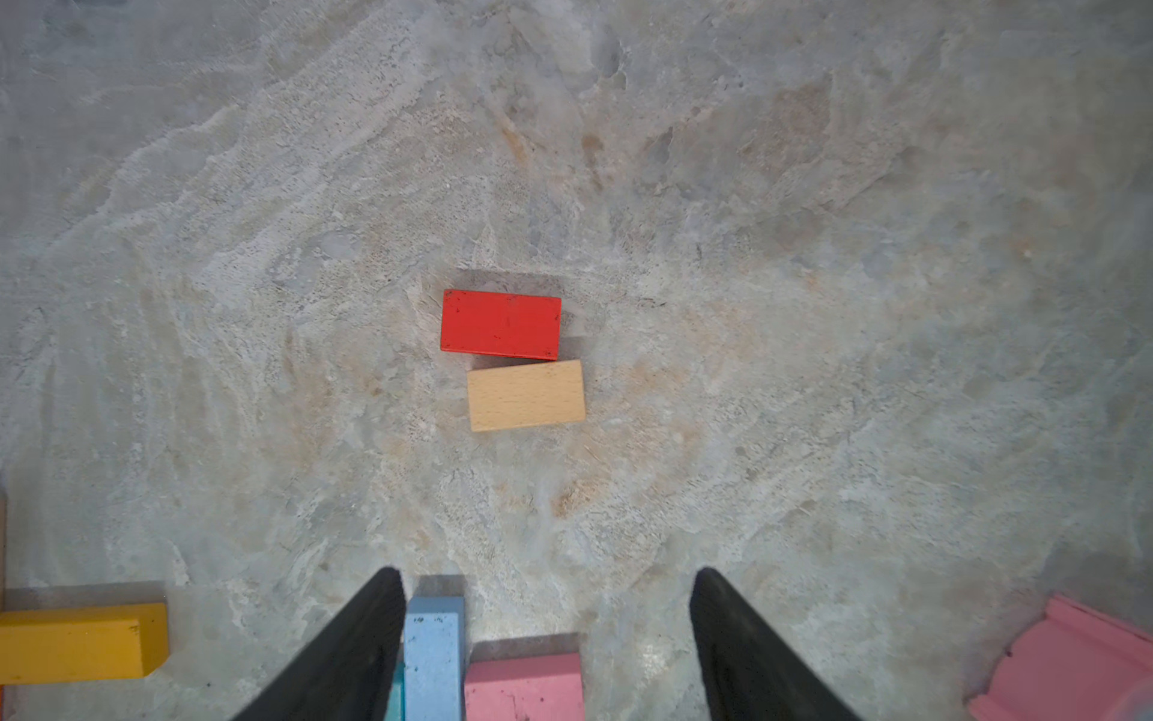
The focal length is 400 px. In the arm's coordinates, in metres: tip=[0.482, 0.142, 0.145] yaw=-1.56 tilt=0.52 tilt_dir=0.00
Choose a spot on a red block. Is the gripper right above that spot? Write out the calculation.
Red block: pixel (490, 324)
Spot straight below the gripper: (553, 474)
Error right in the image ≈ -0.033 m
Error up in the image ≈ 0.074 m
Image right, in the arm's axes = (cos(yaw), sin(yaw)) = (cos(-1.56), sin(-1.56)) = (0.011, -1.000)
Image up, in the arm's axes = (-sin(yaw), cos(yaw)) = (1.000, 0.011)
Move = error right · image right + error up · image up = -0.033 · (0.011, -1.000) + 0.074 · (1.000, 0.011) = (0.074, 0.034) m
Target = tip + move = (0.482, 0.142) + (0.074, 0.034) = (0.556, 0.176) m
Distance to move = √(0.074² + 0.034²) = 0.081 m
Lined up (within 0.02 m)? 0.081 ≥ 0.02, so no
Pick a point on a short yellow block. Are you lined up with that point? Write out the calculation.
Short yellow block: pixel (114, 629)
Spot straight below the gripper: (553, 474)
Error right in the image ≈ -0.223 m
Error up in the image ≈ -0.073 m
Image right, in the arm's axes = (cos(yaw), sin(yaw)) = (cos(-1.56), sin(-1.56)) = (0.011, -1.000)
Image up, in the arm's axes = (-sin(yaw), cos(yaw)) = (1.000, 0.011)
Move = error right · image right + error up · image up = -0.223 · (0.011, -1.000) + (-0.073) · (1.000, 0.011) = (-0.075, 0.222) m
Target = tip + move = (0.482, 0.142) + (-0.075, 0.222) = (0.407, 0.364) m
Distance to move = √((-0.075)² + 0.222²) = 0.234 m
Lined up (within 0.02 m)? 0.234 ≥ 0.02, so no
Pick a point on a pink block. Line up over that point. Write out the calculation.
Pink block: pixel (518, 689)
Spot straight below the gripper: (553, 474)
Error right in the image ≈ -0.017 m
Error up in the image ≈ -0.098 m
Image right, in the arm's axes = (cos(yaw), sin(yaw)) = (cos(-1.56), sin(-1.56)) = (0.011, -1.000)
Image up, in the arm's axes = (-sin(yaw), cos(yaw)) = (1.000, 0.011)
Move = error right · image right + error up · image up = -0.017 · (0.011, -1.000) + (-0.098) · (1.000, 0.011) = (-0.098, 0.016) m
Target = tip + move = (0.482, 0.142) + (-0.098, 0.016) = (0.384, 0.158) m
Distance to move = √((-0.098)² + 0.016²) = 0.099 m
Lined up already (within 0.02 m)? 0.099 ≥ 0.02, so no
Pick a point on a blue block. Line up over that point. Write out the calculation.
Blue block: pixel (434, 619)
Spot straight below the gripper: (553, 474)
Error right in the image ≈ -0.060 m
Error up in the image ≈ -0.066 m
Image right, in the arm's axes = (cos(yaw), sin(yaw)) = (cos(-1.56), sin(-1.56)) = (0.011, -1.000)
Image up, in the arm's axes = (-sin(yaw), cos(yaw)) = (1.000, 0.011)
Move = error right · image right + error up · image up = -0.060 · (0.011, -1.000) + (-0.066) · (1.000, 0.011) = (-0.067, 0.059) m
Target = tip + move = (0.482, 0.142) + (-0.067, 0.059) = (0.415, 0.201) m
Distance to move = √((-0.067)² + 0.059²) = 0.089 m
Lined up already (within 0.02 m)? 0.089 ≥ 0.02, so no
